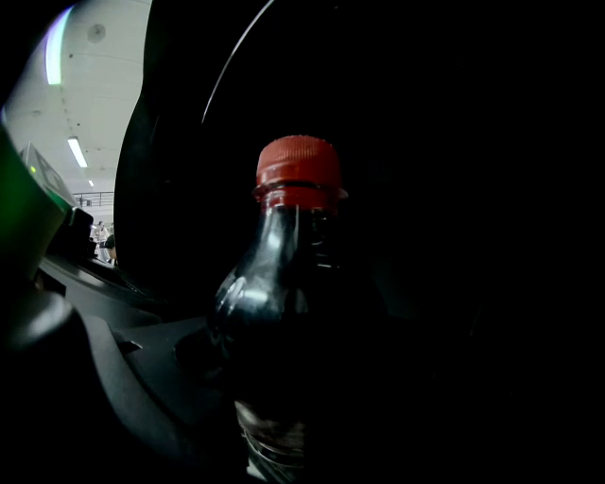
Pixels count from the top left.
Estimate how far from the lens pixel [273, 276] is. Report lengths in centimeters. 7.5 cm
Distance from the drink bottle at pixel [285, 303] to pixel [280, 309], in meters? 0.004 m
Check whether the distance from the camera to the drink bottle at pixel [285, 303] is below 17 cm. yep
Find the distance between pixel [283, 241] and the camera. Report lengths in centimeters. 7.9 cm
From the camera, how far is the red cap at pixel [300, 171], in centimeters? 7.5 cm
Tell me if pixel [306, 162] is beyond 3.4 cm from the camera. yep
